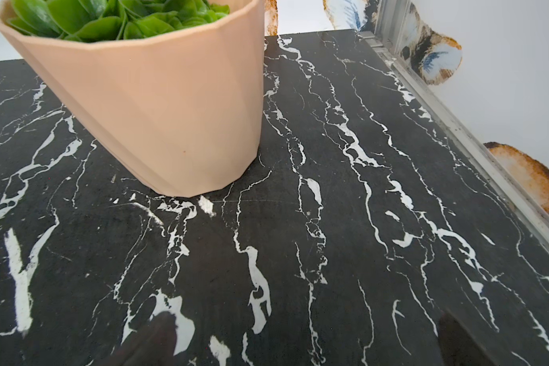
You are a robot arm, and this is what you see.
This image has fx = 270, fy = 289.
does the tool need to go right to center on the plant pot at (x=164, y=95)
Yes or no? no
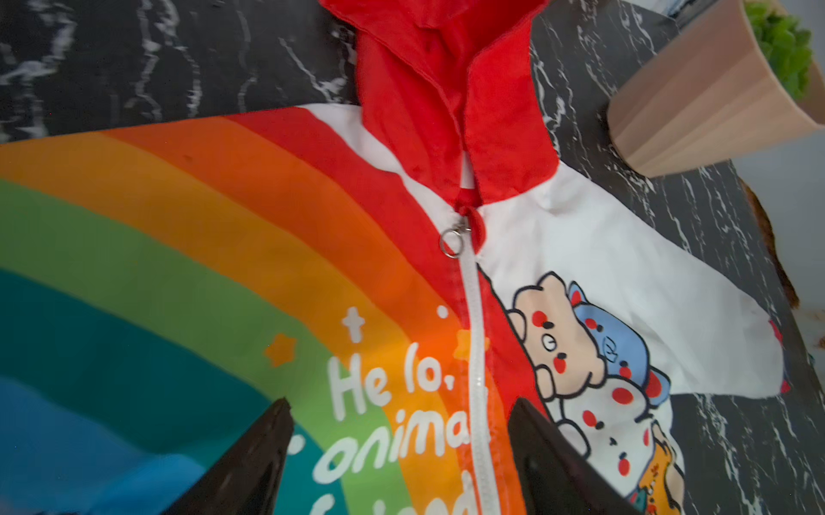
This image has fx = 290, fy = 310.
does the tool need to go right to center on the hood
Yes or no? yes
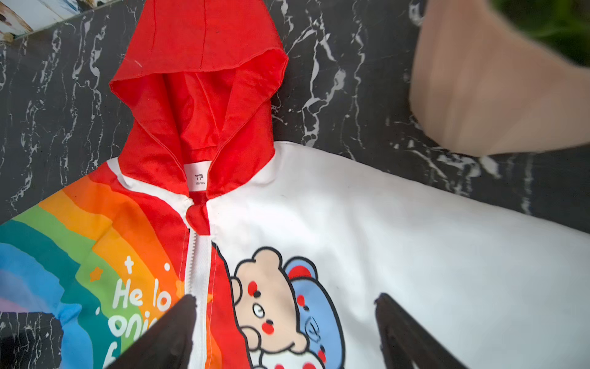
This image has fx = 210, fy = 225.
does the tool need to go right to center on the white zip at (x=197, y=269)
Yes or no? no
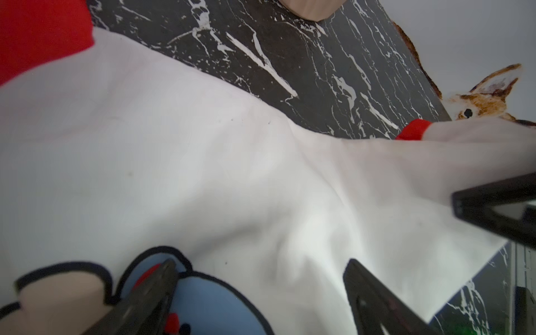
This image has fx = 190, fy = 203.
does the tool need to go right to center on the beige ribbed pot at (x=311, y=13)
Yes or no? yes
